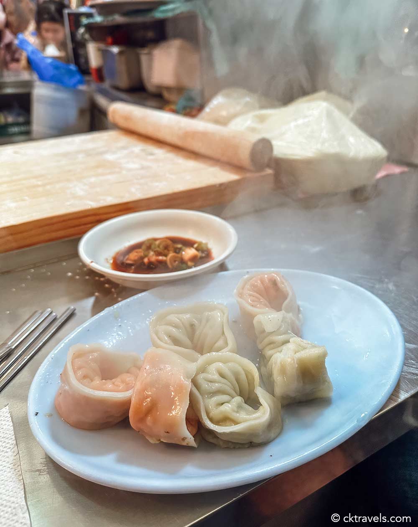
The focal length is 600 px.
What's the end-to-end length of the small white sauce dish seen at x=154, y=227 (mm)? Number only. 150
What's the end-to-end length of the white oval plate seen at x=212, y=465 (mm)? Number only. 246
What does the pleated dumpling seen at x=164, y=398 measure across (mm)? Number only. 36
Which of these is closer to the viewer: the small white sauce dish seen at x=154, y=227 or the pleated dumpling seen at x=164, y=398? pleated dumpling
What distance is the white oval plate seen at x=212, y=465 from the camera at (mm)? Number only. 368
